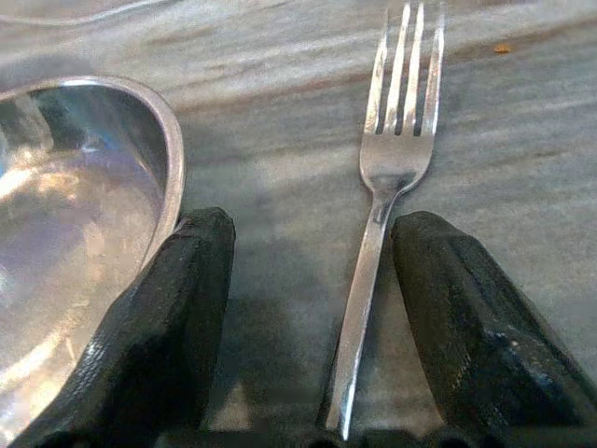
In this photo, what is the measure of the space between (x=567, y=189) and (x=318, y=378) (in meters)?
0.083

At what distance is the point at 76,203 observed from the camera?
0.456 ft

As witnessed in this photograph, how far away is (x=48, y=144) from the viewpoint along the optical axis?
5.81 inches

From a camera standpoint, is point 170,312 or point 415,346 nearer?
point 170,312

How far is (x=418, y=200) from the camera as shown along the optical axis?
11.1cm

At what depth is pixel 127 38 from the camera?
207 mm

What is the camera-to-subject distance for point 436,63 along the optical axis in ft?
0.449

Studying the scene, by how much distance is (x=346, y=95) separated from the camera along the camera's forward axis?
0.141 m

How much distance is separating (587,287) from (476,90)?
7.3cm

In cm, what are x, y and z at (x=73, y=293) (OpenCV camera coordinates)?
(-7.2, 2.4, 12.0)

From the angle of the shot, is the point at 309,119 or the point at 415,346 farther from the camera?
the point at 309,119

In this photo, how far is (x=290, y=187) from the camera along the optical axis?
0.124 metres

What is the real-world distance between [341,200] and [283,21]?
0.105 meters

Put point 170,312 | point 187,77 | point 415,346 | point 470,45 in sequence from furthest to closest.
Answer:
point 187,77, point 470,45, point 415,346, point 170,312

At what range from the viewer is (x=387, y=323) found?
92 mm

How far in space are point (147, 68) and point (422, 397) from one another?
0.601 ft

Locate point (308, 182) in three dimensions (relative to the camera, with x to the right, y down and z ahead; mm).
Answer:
(3, -12, 123)

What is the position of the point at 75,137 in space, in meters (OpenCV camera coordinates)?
(-0.086, -0.031, 0.145)

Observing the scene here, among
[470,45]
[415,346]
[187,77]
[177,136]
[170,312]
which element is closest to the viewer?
[170,312]

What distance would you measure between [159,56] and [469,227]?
0.548 feet

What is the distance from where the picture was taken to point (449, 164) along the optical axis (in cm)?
11.6

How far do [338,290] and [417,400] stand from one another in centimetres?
3.2
